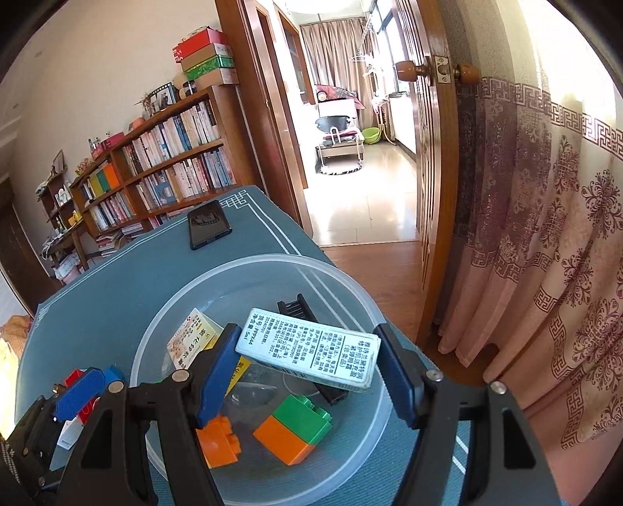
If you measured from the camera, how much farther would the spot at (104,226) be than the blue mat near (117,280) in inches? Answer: 41.3
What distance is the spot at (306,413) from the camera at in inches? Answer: 5.0
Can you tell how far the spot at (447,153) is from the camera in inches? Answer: 14.7
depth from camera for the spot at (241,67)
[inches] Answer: 32.5
